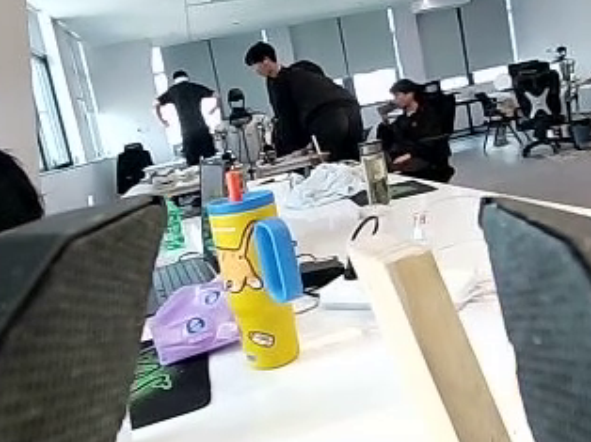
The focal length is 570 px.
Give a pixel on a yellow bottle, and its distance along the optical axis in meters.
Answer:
[251,284], 0.679 meters

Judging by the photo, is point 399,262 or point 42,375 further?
point 399,262

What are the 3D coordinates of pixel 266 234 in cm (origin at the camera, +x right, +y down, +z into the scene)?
(-3.2, 1.4, 64.7)

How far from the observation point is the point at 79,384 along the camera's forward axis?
0.250 feet

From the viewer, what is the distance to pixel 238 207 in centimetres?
66.7

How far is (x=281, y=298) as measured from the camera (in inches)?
25.92

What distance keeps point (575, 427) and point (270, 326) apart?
0.63 metres

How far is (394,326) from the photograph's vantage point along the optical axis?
196 millimetres

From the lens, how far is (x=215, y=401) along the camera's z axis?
0.65 metres

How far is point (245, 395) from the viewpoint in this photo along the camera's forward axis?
0.64 meters

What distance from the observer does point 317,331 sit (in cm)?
77.8

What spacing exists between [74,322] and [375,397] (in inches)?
21.17

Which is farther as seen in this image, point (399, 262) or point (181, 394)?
point (181, 394)

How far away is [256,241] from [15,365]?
1.949 ft

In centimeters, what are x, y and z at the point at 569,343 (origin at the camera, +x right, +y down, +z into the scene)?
(3.4, 1.5, 7.1)

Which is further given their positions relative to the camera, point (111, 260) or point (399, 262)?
point (399, 262)

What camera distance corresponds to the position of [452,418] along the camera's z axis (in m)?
0.19
